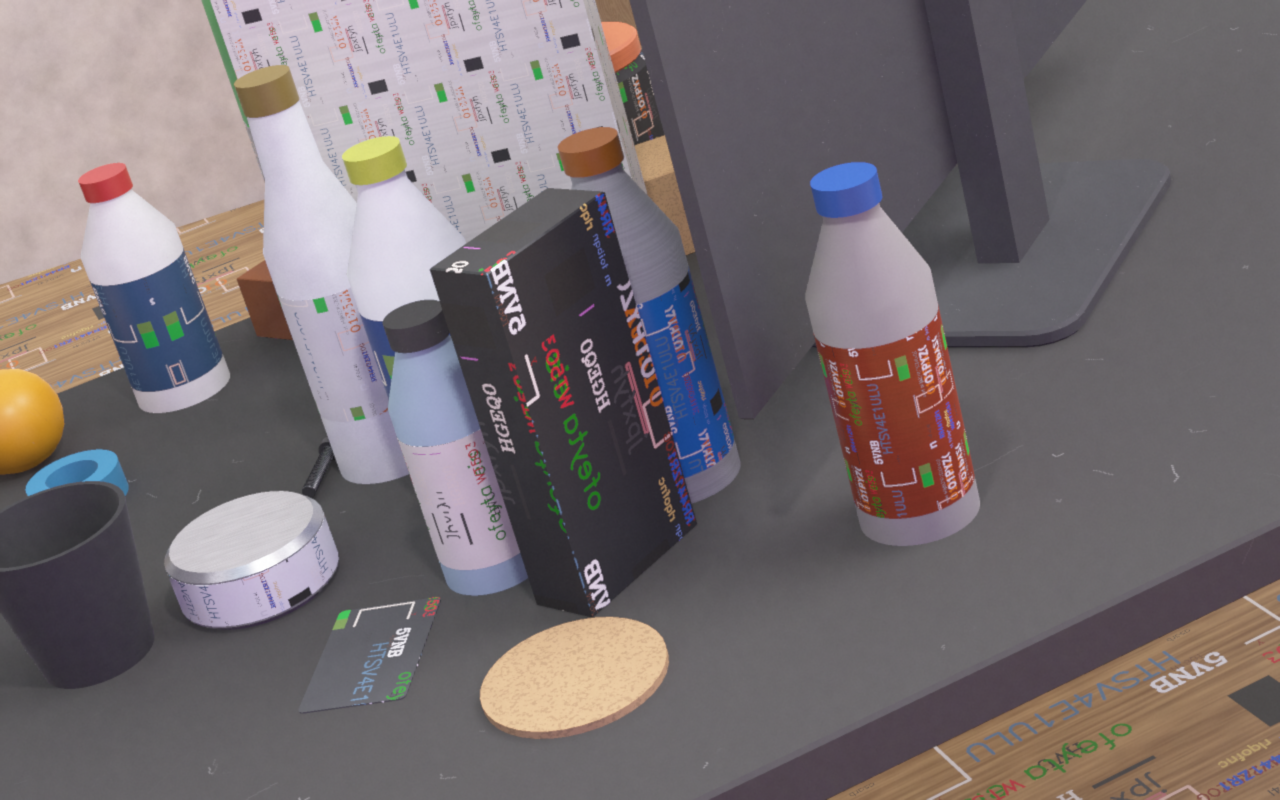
Q: how far is the bottle near x=886, y=367 from the coaster near x=574, y=677 in real life
Report lengths in metres. Use a full sentence.
A: In the real scene, the coaster near x=574, y=677 and the bottle near x=886, y=367 are separated by 0.20 meters, point to point.
Q: how far is the bolt near x=319, y=468 from pixel x=77, y=501 in real life
Report lengths in metres. Use a full sentence.
A: In the real scene, pixel x=77, y=501 and the bolt near x=319, y=468 are separated by 0.15 meters, point to point.
Q: how far is pixel x=530, y=33 from pixel x=139, y=516 in real life
Report lengths in metres. Use a full sentence.
A: In the real scene, pixel x=139, y=516 and pixel x=530, y=33 are separated by 0.35 meters, point to point.
